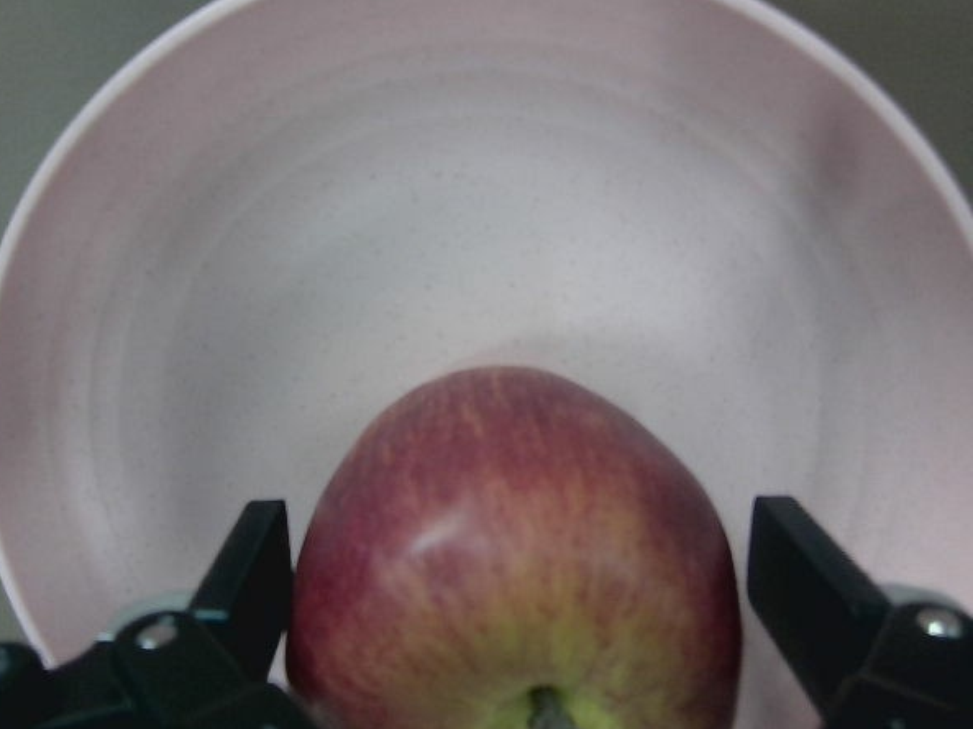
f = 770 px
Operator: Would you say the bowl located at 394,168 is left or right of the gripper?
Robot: For the bowl located at 394,168, it's left.
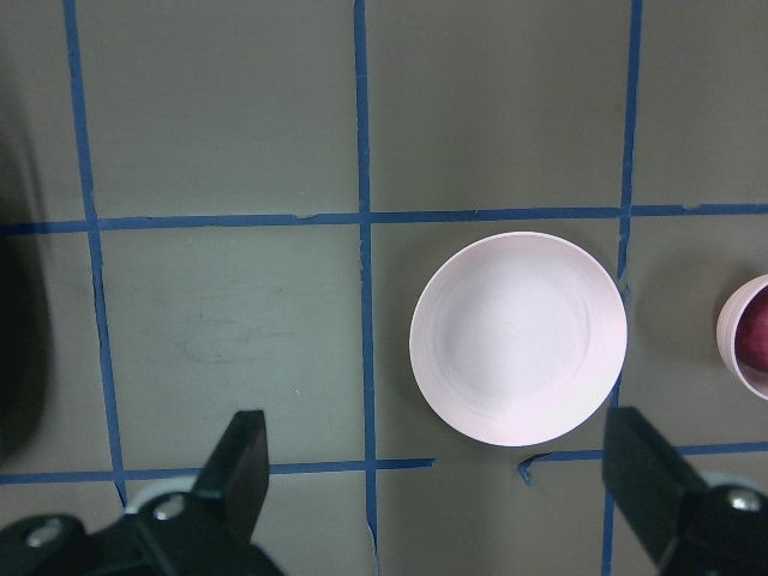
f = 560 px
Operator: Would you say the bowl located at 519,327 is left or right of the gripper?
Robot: For the bowl located at 519,327, it's right.
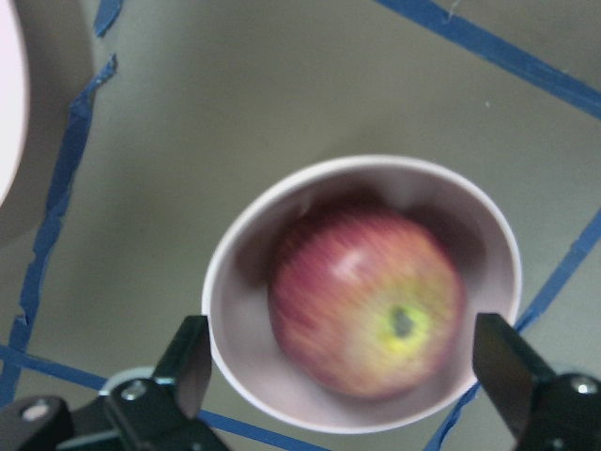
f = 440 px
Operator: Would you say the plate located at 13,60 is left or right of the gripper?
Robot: For the plate located at 13,60, it's left.
